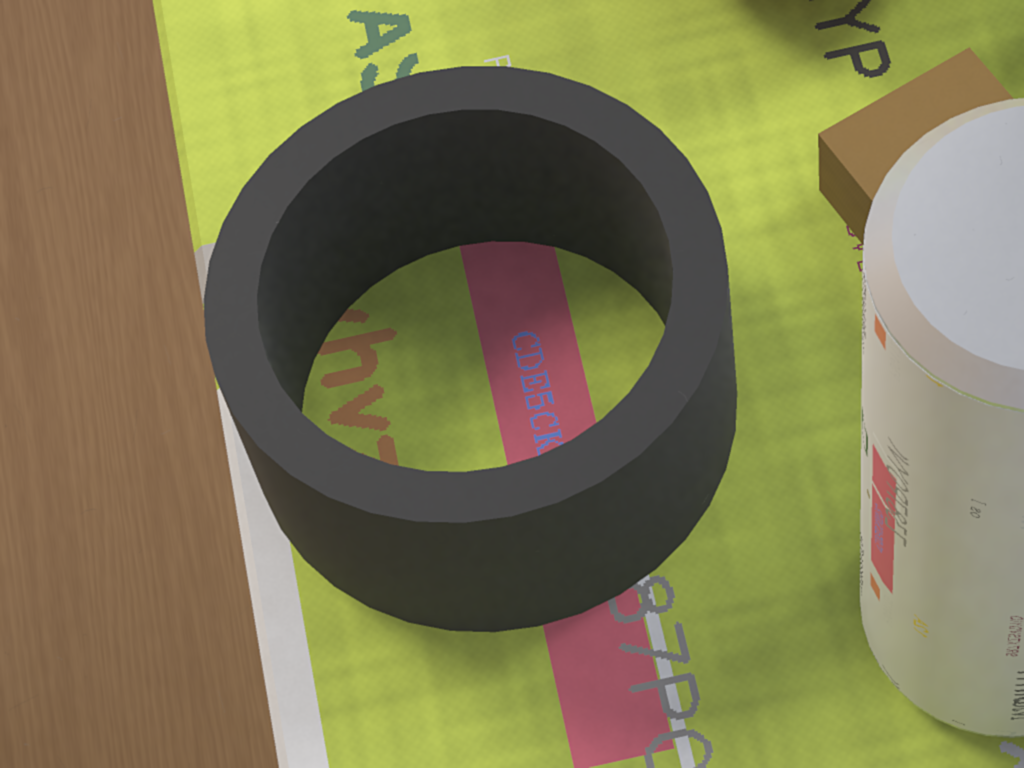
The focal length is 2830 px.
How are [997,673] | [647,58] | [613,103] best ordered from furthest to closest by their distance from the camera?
[647,58] > [613,103] > [997,673]

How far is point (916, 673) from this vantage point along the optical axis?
49.8cm

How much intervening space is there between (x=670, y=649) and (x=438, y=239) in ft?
0.327

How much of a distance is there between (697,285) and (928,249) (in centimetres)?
10.4

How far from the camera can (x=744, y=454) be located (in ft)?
1.783

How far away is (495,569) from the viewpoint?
1.663 feet

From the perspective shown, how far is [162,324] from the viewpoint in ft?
4.957

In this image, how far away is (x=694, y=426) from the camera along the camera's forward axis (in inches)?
19.93

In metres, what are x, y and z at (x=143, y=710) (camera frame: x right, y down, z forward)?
(-0.183, 0.162, 1.405)

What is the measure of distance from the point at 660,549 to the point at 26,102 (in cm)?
111.9

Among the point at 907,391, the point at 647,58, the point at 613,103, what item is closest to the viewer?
the point at 907,391

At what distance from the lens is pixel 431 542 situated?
0.498m

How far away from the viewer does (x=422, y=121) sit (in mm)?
532

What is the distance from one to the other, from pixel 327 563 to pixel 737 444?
0.083 metres

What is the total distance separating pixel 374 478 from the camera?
495 mm

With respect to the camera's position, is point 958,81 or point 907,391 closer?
point 907,391

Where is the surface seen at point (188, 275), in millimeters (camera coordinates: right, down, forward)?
(-174, -59, 1524)

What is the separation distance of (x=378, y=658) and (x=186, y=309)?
0.998 m

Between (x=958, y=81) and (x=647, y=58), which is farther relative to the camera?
(x=647, y=58)

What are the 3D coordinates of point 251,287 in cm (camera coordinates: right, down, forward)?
(-4.8, -1.8, 51.6)

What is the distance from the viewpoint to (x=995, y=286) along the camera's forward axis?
15.83 inches

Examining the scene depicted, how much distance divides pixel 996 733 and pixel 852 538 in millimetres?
49
